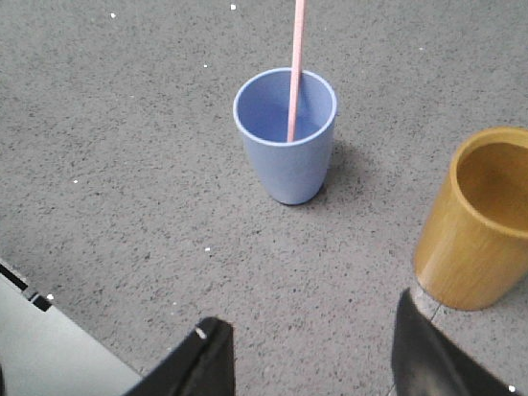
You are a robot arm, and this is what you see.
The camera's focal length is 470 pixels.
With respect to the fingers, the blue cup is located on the left.
